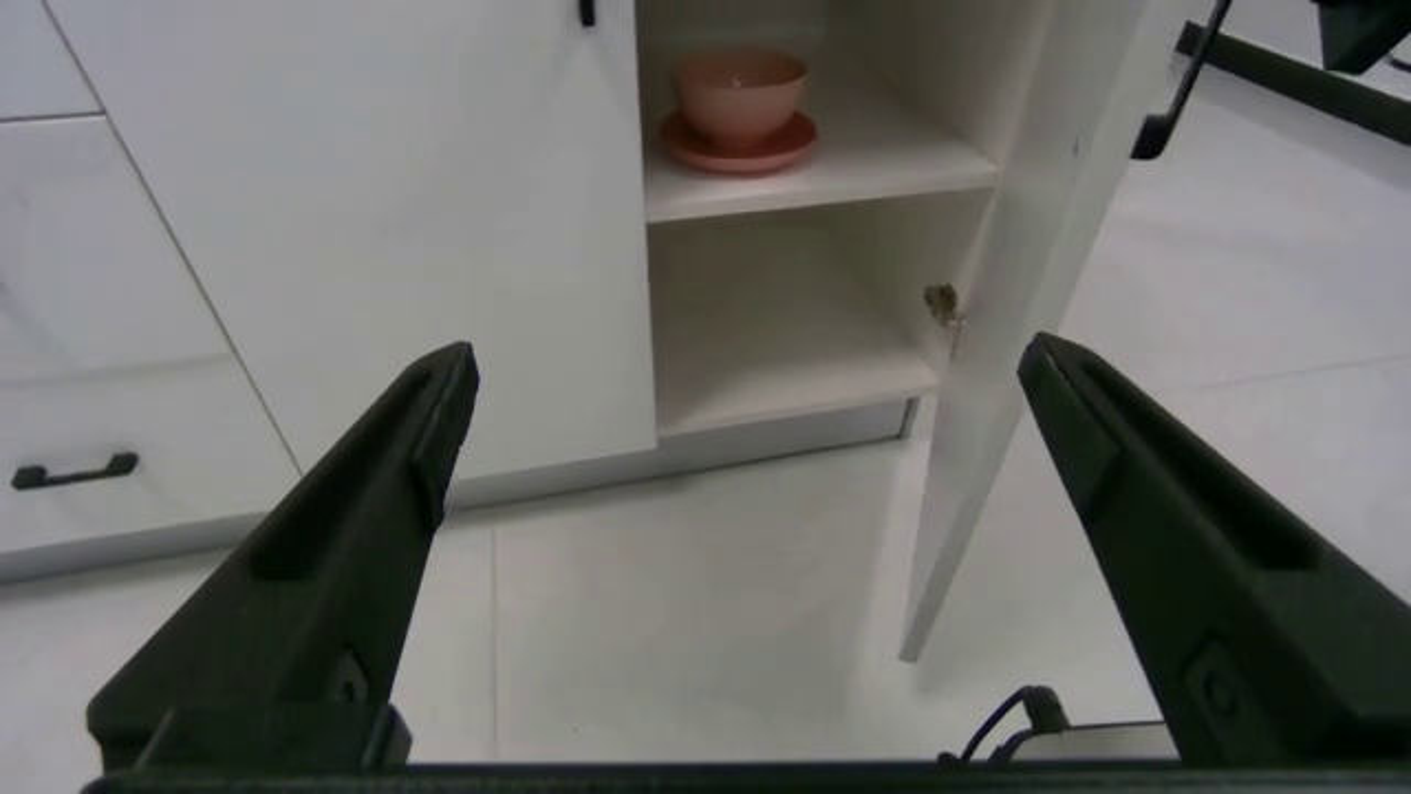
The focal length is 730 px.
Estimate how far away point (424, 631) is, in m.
0.772
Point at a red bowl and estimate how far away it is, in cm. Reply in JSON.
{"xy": [739, 93], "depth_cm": 68.7}
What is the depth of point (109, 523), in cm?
74.5
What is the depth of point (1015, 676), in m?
0.749
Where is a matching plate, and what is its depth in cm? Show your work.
Pixel: (739, 151)
Edges: (664, 145), (814, 142)
Size in pixels = √((814 - 664)² + (145 - 142)²) = 150 px
Real size ≈ 14.9 cm
Depth = focal length · real size / size in pixels = 730 · 14.9 / 150 = 72.5 cm
